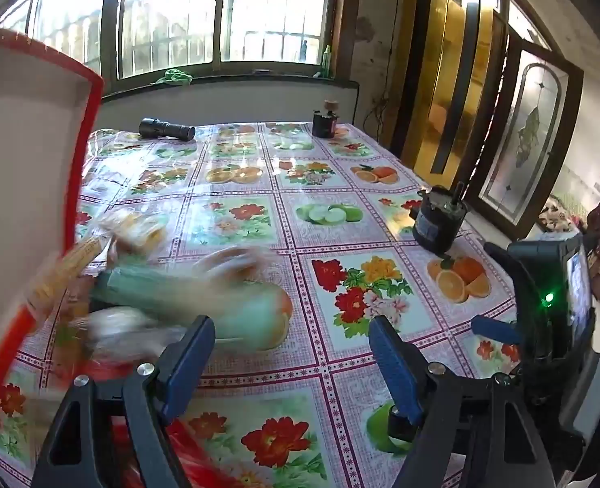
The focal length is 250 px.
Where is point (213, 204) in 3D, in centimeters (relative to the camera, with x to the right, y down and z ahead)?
(-9.9, -4.6, 27.2)

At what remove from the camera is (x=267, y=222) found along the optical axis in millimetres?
252

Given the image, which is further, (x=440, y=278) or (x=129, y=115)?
(x=129, y=115)

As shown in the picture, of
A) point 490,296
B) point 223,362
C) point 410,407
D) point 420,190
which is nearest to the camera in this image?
point 410,407

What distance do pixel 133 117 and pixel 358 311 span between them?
131.7 centimetres

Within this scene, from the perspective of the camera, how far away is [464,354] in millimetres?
152

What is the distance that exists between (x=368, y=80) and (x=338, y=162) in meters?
1.249

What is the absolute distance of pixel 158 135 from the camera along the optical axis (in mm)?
436

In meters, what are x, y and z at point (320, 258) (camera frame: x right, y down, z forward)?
(0.019, 0.013, 0.221)

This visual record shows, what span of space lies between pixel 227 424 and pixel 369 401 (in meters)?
0.094

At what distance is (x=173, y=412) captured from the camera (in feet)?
0.193

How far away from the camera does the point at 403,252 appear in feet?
0.745

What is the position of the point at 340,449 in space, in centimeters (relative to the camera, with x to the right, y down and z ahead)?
(2.7, 12.7, 11.4)

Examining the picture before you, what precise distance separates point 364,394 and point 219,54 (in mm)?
1398

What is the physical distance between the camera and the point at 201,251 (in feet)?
0.726

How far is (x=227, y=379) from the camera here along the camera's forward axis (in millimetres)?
145

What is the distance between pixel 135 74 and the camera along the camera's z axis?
0.835 meters

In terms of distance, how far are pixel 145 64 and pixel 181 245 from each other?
127.8cm

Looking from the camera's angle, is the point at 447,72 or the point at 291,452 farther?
the point at 447,72

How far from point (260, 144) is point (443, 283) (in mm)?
335

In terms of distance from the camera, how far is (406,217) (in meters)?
0.264

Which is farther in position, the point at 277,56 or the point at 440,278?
the point at 277,56

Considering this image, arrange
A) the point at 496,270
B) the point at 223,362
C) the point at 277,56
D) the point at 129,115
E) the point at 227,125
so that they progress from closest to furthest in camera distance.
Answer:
the point at 223,362 → the point at 496,270 → the point at 227,125 → the point at 129,115 → the point at 277,56
